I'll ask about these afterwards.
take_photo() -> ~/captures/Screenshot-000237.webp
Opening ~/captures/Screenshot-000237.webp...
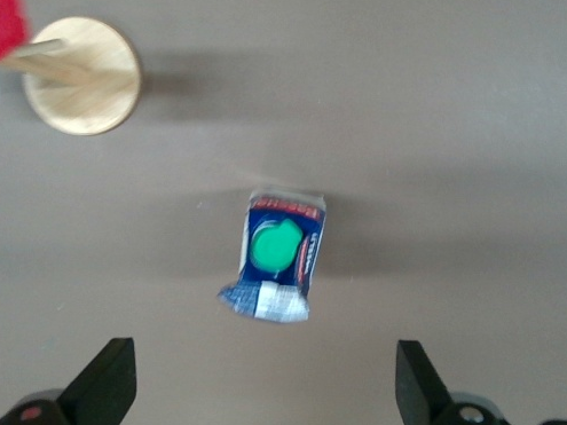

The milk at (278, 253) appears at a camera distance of 31.5 cm.
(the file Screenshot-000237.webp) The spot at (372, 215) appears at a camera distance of 50.1 cm.
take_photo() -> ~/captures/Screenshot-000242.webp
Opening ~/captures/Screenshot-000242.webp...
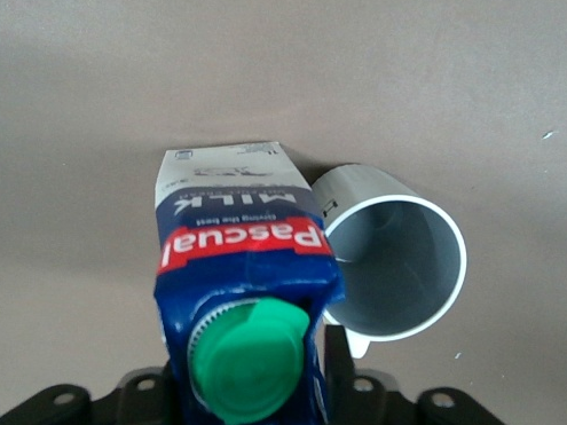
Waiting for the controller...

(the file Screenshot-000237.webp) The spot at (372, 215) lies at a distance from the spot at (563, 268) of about 23.0 cm.
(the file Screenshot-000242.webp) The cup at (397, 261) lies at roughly 30.5 cm from the camera.
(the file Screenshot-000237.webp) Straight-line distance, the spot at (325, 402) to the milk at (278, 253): 30.7 cm.
